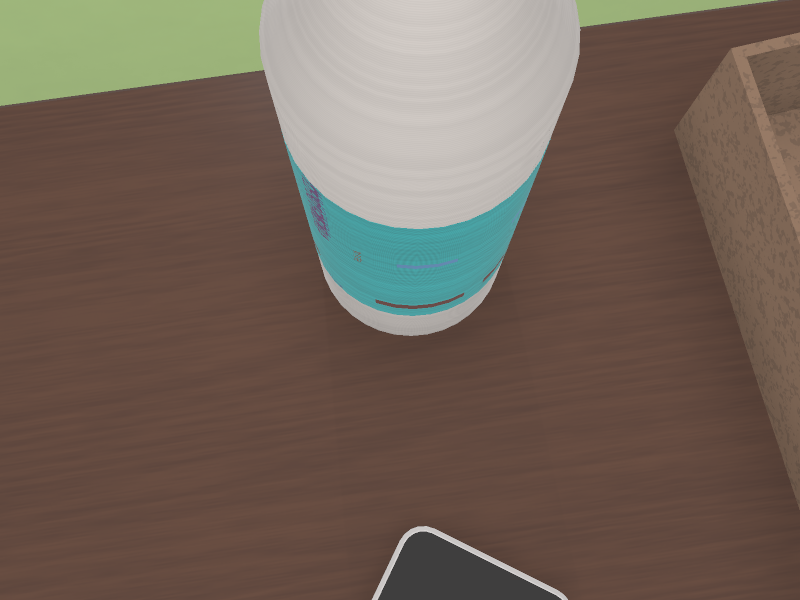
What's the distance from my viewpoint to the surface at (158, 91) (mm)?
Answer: 431 mm
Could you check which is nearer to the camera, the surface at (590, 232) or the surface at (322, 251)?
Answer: the surface at (322, 251)
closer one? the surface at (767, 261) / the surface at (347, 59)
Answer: the surface at (347, 59)
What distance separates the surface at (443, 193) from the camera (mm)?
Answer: 234 mm
